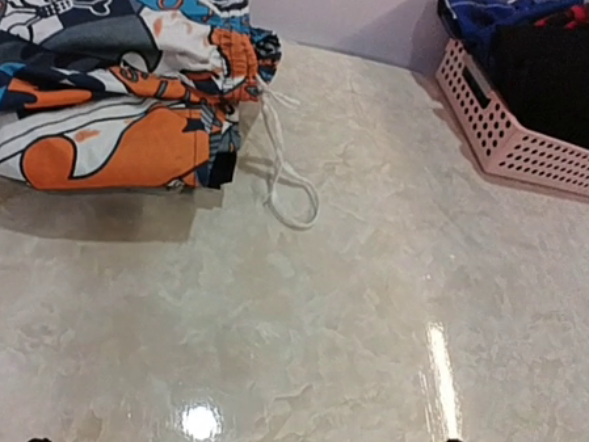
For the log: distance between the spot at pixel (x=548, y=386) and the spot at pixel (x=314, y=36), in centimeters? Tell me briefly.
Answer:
Between the spot at pixel (x=548, y=386) and the spot at pixel (x=314, y=36), the distance is 50.8 cm.
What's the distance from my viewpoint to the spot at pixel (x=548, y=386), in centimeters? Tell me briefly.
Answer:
The spot at pixel (x=548, y=386) sits 36.0 cm from the camera.
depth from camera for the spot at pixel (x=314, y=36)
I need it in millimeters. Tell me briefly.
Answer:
From where the picture was taken, the spot at pixel (x=314, y=36) is about 579 mm away.
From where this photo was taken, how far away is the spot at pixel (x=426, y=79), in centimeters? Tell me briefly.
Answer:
The camera sees the spot at pixel (x=426, y=79) at a depth of 60.8 cm.
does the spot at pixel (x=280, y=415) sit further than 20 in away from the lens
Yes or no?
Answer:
No
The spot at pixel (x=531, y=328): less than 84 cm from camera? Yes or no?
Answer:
Yes
